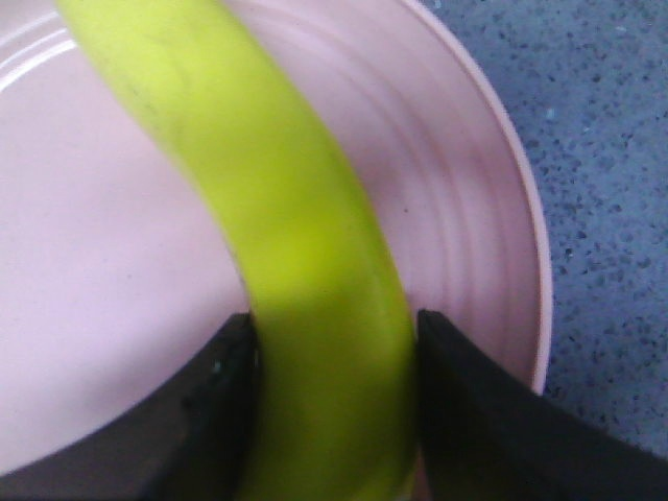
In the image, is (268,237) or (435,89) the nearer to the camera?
(268,237)

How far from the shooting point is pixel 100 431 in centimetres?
6.8

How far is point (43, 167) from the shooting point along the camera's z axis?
14.3cm

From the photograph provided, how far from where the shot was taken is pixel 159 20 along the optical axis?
4.45 inches

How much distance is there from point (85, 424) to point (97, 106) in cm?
8.5

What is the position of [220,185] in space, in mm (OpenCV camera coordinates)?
(-25, -10, 112)

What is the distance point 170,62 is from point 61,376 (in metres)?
0.08

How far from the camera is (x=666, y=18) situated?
163 millimetres

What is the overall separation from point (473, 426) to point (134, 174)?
11.0cm

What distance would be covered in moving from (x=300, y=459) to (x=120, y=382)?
0.06m

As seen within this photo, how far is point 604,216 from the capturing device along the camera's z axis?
0.15 metres

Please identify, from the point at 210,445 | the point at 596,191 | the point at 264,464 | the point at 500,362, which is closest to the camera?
the point at 210,445

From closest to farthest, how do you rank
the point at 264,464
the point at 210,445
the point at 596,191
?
1. the point at 210,445
2. the point at 264,464
3. the point at 596,191

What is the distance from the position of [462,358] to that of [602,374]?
71 mm

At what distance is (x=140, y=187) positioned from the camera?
142 millimetres

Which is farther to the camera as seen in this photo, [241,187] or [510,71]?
[510,71]

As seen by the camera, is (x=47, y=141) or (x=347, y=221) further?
(x=47, y=141)

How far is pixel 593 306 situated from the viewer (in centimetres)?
14.3

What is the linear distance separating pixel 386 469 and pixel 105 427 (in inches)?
2.21

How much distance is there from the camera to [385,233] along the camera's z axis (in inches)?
5.55

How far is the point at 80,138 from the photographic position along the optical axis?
0.14m

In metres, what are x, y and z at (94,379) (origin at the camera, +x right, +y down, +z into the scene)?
(-0.061, 0.038, 0.133)

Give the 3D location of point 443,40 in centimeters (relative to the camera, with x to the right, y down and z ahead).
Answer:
(3.0, -5.2, 14.2)
